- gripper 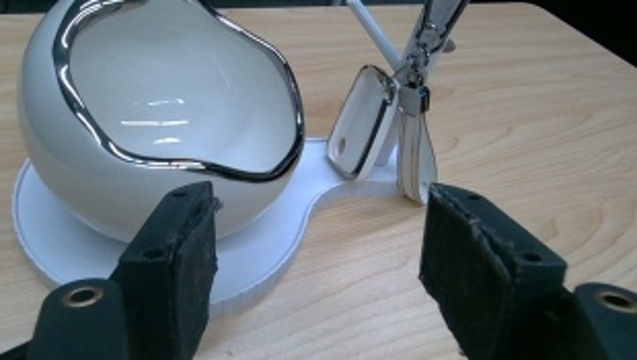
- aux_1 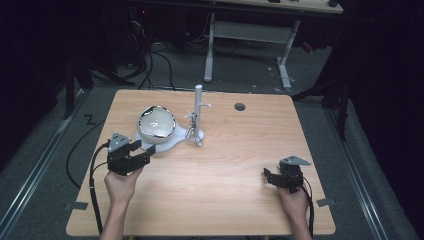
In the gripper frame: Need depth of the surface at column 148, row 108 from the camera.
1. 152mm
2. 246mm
2
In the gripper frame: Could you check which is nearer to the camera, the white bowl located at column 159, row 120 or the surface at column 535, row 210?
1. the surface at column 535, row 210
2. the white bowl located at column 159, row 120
2
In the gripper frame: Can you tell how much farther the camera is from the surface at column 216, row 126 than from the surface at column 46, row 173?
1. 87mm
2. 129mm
1
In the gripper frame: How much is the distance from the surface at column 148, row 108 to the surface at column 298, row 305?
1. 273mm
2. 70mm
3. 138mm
3
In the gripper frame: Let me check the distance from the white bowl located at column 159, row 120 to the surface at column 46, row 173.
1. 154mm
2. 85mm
2
